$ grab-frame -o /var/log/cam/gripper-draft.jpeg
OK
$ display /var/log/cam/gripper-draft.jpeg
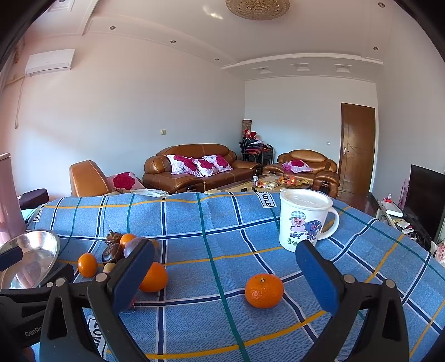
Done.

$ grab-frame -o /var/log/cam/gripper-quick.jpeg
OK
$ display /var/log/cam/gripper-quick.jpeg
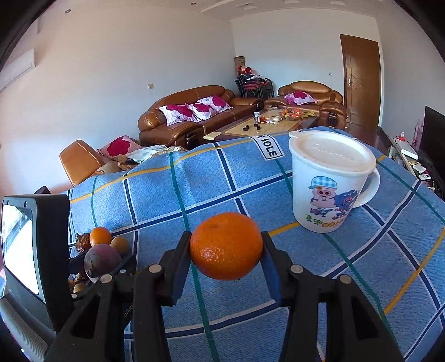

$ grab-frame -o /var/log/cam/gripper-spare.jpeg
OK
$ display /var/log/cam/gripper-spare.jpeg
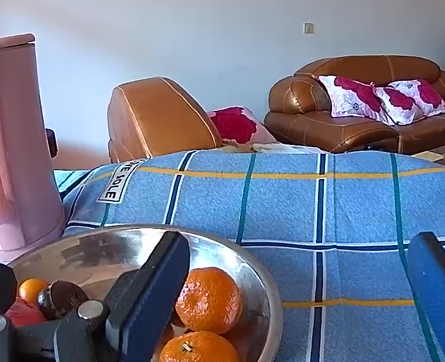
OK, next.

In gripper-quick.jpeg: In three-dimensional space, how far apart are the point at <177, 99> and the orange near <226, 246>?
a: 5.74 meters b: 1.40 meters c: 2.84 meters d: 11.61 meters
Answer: c
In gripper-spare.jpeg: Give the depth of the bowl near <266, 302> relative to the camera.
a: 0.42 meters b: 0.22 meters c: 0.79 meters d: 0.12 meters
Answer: b
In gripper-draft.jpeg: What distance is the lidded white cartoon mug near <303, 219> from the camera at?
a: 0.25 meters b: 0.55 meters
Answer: a
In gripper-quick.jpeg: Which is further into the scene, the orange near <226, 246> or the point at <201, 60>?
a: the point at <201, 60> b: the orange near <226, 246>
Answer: a
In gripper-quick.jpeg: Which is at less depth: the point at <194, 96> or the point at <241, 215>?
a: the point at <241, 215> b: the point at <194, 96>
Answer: a
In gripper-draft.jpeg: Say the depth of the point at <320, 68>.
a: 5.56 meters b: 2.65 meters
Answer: b
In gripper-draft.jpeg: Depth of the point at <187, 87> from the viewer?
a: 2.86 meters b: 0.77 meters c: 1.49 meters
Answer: a
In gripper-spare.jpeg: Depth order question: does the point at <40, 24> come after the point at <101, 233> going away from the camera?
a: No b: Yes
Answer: b
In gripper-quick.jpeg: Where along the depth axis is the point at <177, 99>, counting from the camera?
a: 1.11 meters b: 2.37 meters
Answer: b
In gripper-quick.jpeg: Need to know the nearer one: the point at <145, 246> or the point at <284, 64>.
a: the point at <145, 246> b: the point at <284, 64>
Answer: a
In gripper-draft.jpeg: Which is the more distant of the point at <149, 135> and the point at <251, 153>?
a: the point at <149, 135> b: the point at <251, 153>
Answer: b
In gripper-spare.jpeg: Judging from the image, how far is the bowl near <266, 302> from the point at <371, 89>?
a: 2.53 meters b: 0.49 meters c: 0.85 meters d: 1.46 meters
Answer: a
